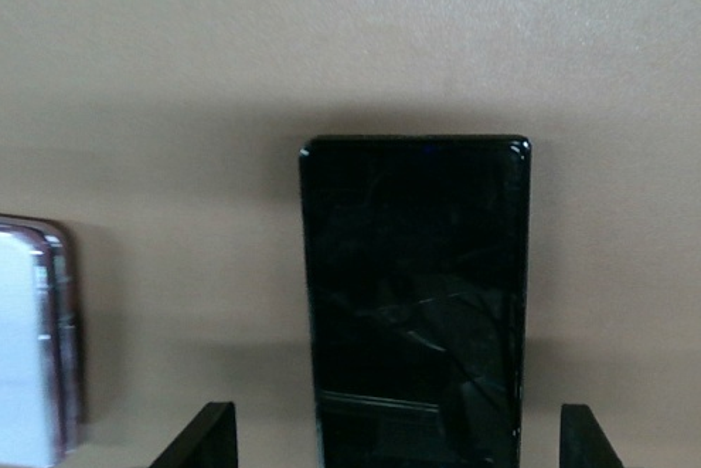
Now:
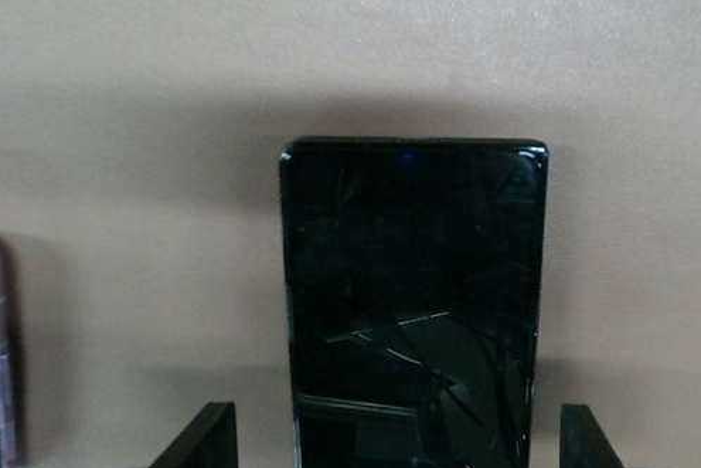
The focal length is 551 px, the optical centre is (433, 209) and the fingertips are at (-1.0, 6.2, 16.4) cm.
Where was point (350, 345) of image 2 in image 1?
[374, 324]
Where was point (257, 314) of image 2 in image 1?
[283, 294]
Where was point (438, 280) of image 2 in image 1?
[438, 257]
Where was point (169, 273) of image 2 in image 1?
[207, 256]
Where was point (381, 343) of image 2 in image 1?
[404, 324]
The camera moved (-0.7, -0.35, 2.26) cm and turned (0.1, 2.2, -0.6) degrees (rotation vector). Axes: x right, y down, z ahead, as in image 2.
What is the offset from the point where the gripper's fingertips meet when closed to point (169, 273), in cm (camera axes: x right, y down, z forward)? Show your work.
Same point in image 1: (207, 256)
Lens distortion: small
Corrected for the turn = (207, 256) rotated by (-0.1, -2.2, 0.6) degrees = (181, 255)
Parallax in y = 255 - 273 = -18 px
Pixels from centre = 255 - 209 = 46 px
Depth = (focal length * move down - pixels from centre * move ahead) / parallax = (551 * (-0.35) - 46 * 2.26) / (-18) = (-192.85 - 103.96) / (-18) = -296.81 / (-18) = 16.5 cm
Right of the camera = (x - centre x) * depth / focal length = (169 - 433) * 16.5 / 551 = -7.9 cm
Down from the camera = (y - centre y) * depth / focal length = (273 - 209) * 16.5 / 551 = 1.9 cm
From the fingertips = (right, down, depth) - fingertips = (-7.9, 1.9, 16.5) - (-1.0, 6.2, 16.4) = (-6.9, -4.3, 0.1) cm
Would the fingertips close on that exact spot? no
